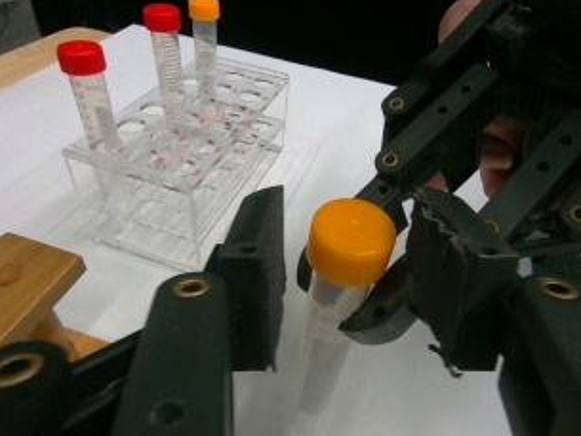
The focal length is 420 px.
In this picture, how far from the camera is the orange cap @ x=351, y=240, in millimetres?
97 millimetres.
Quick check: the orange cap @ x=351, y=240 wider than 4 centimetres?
No.
